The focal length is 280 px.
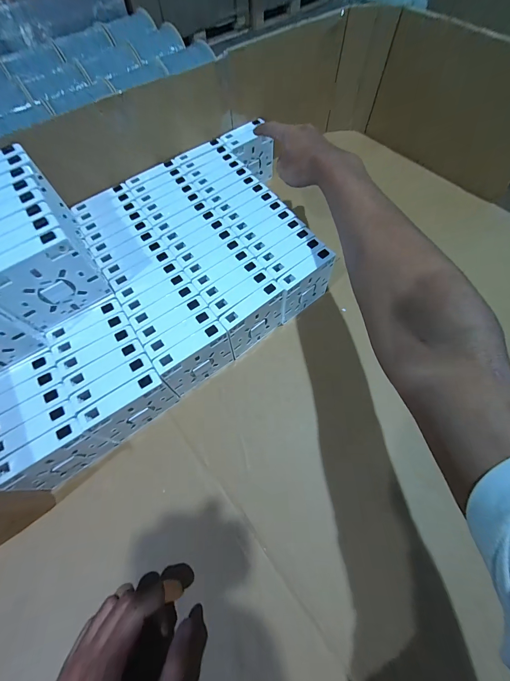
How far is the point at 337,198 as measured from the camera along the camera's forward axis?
30.4 cm

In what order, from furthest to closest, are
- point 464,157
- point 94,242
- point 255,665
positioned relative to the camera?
point 464,157 → point 94,242 → point 255,665

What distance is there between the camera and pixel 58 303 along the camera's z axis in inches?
12.15

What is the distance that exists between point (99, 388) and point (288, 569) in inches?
10.65

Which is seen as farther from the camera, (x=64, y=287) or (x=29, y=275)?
(x=64, y=287)

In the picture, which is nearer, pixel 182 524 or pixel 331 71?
pixel 182 524

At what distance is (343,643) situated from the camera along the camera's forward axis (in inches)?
10.45

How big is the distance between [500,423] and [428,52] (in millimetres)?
629

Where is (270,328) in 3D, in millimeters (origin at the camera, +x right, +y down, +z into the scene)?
(22, -17, 403)

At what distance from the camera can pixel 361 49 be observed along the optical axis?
49.8 cm

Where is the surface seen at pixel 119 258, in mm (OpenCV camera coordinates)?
(-175, -105, 367)

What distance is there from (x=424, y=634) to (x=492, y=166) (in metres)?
0.65

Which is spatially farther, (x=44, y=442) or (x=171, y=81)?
(x=171, y=81)

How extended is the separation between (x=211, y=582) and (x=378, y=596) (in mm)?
163

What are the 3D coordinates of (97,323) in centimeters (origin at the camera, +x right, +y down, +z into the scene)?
(-18.0, -1.9, 32.4)

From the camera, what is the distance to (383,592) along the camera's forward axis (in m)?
0.27

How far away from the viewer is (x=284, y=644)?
27.0cm

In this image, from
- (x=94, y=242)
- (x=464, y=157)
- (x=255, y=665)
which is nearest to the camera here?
(x=255, y=665)

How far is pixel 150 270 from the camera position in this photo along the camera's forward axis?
357 millimetres

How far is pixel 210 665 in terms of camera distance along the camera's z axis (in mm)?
261

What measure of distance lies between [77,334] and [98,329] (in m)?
0.02

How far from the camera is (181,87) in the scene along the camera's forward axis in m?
0.40

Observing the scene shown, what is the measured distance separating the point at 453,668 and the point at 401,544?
0.09 meters
